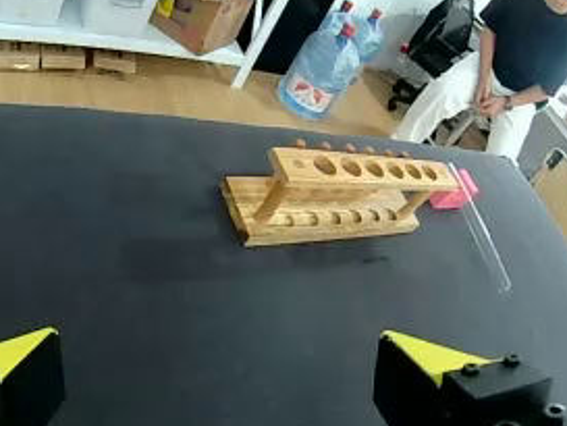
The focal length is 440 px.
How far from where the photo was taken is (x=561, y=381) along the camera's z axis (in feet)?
1.671

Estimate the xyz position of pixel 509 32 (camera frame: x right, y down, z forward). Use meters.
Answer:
(1.008, -0.741, 1.596)

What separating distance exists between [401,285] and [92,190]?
1.052 ft

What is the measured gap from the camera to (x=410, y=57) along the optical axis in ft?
8.119

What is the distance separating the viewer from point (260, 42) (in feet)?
5.849

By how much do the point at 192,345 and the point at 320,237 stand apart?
18.1 centimetres

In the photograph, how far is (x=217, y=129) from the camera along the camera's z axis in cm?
45.6

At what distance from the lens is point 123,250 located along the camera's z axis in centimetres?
31.1

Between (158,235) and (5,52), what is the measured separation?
1.470m

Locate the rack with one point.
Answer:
[333, 190]

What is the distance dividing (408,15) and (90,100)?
2128 mm

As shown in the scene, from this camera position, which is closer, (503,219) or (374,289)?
(374,289)

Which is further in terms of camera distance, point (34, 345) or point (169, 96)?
point (169, 96)

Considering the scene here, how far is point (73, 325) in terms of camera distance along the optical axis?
0.255 metres

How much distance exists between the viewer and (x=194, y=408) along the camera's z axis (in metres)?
0.265

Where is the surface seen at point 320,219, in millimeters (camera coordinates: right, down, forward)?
(37, 6, 428)

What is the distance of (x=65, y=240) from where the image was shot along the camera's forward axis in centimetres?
28.8

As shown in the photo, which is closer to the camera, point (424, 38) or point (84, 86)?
point (84, 86)
